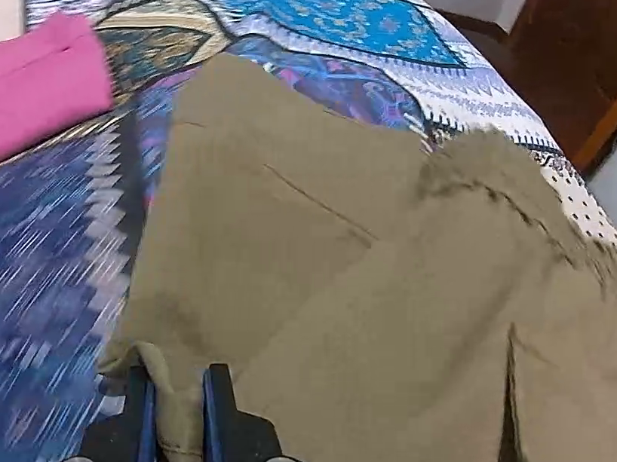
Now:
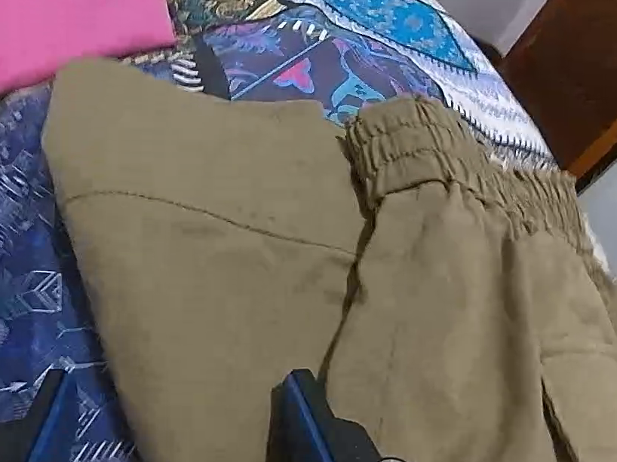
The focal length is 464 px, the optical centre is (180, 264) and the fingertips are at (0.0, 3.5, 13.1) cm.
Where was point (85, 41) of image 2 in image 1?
[26, 116]
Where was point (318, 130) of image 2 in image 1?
[229, 206]
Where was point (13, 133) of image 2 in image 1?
out of view
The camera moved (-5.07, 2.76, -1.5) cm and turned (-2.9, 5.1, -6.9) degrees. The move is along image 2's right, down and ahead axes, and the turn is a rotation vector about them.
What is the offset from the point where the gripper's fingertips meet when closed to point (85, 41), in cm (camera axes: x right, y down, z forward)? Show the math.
In image 1: (26, 116)
Lens distortion: large, but it mostly cancels out here
With the camera's turn undone = (26, 116) rotated by (2.9, -5.1, 6.9) degrees = (-3, 63)
Parallax in x = -3 - 85 = -88 px
Pixels from centre = -3 - 180 = -183 px
Depth = (focal length · move right - pixels from centre · move ahead) / parallax = (464 · (-5.07) - (-183) · (-1.5)) / (-88) = (-2352.48 - 274.5) / (-88) = -2626.98 / (-88) = 29.9 cm
Right of the camera ≈ -6.7 cm
Down from the camera ≈ -16.0 cm
Offset = (right, down, depth) - fingertips = (-6.7, -16.0, 29.9) - (0.0, 3.5, 13.1) = (-6.7, -19.5, 16.8) cm
Between the fingers? no
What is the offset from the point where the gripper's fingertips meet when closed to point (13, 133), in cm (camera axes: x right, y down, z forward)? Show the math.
In image 1: out of view, so can't triangulate
Estimated depth ≈ 21.2 cm
Right of the camera ≈ -8.2 cm
Down from the camera ≈ -6.5 cm
Offset = (right, down, depth) - fingertips = (-8.2, -6.5, 21.2) - (0.0, 3.5, 13.1) = (-8.2, -10.0, 8.1) cm
Between the fingers? no
